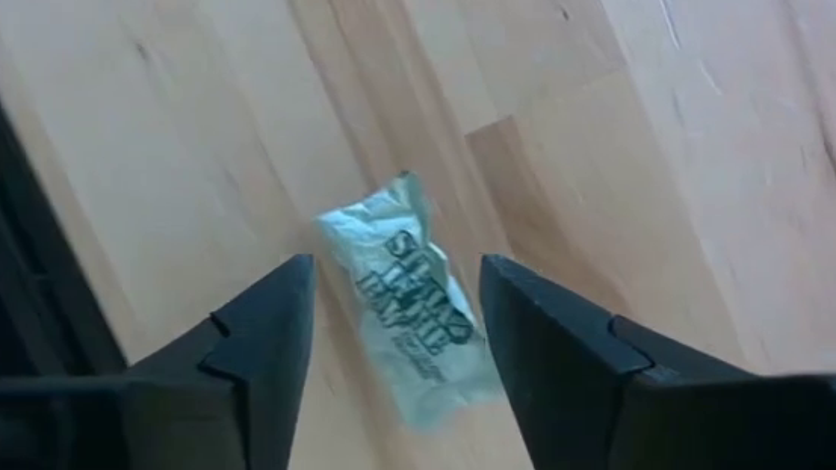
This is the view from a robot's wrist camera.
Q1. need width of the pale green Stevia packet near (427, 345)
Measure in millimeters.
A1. 25 millimeters, roughly.

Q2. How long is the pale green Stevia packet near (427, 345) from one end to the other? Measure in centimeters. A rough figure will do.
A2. Looks like 5 centimeters.

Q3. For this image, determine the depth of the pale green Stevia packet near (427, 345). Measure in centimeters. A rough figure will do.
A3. About 12 centimeters.

